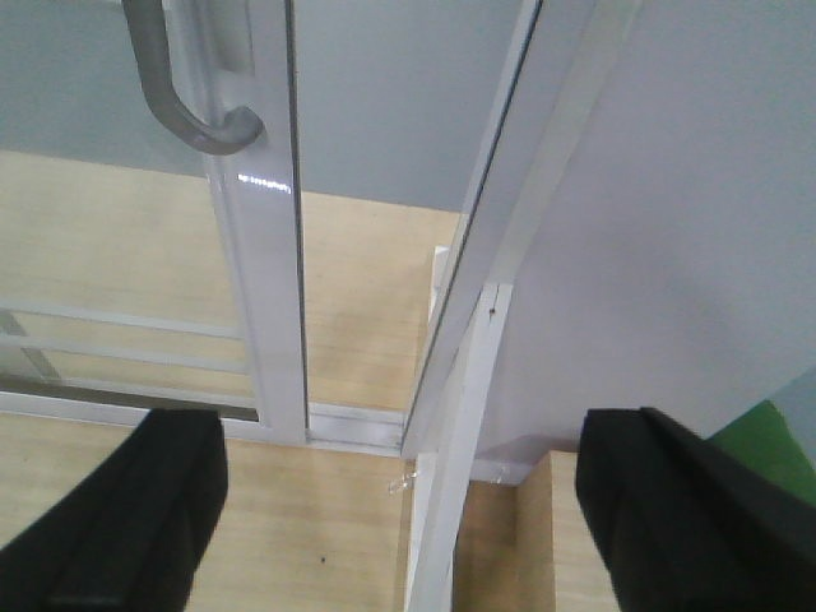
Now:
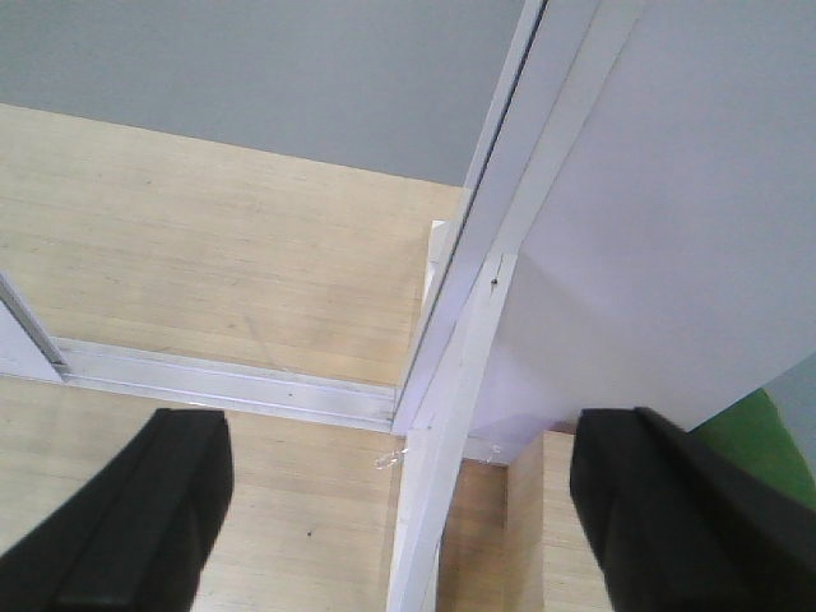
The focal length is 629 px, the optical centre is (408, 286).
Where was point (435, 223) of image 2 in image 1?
[437, 249]
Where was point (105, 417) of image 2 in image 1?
hidden
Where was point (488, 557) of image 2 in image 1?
[501, 578]
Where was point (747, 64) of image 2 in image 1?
[714, 101]
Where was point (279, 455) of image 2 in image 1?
[292, 484]
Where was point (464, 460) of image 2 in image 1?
[473, 482]
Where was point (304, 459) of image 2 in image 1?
[316, 487]
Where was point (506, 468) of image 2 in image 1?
[516, 489]
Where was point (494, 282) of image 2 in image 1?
[491, 311]
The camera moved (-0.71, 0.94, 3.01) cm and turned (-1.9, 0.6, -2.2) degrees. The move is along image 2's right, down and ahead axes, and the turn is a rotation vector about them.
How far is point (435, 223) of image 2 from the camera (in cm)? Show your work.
Same point in image 1: (437, 249)
Lens distortion: small
Corrected for the turn = (437, 249) rotated by (1.9, -0.6, 2.2) degrees = (432, 229)
Disparity in y = 229 - 223 = 6 px, too small to triangulate
Depth by eye ≈ 134.4 cm
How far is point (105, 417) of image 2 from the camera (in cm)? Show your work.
Same point in image 1: hidden, so can't triangulate
Depth by eye ≈ 104.2 cm
